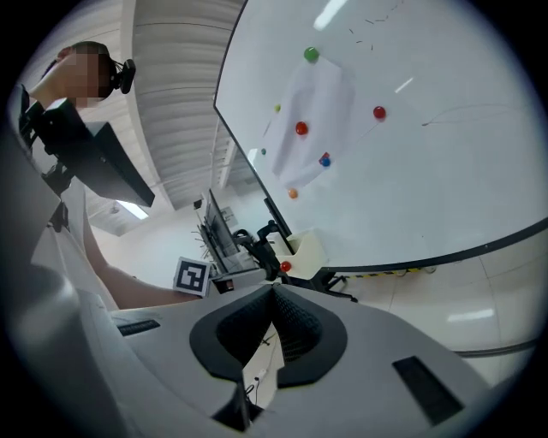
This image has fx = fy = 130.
The depth of point column 282, row 113 is 30.6 cm.
The direct distance between point column 345, row 201 and point column 371, row 149 works out to 12.7 cm.
The camera sees point column 345, row 201 at a depth of 28.0 cm.
In this photo, of point column 249, row 182 and point column 234, row 162, the one closer to the camera is point column 234, row 162.
distance from point column 234, row 162 to point column 249, row 182 is roughly 116.4 cm
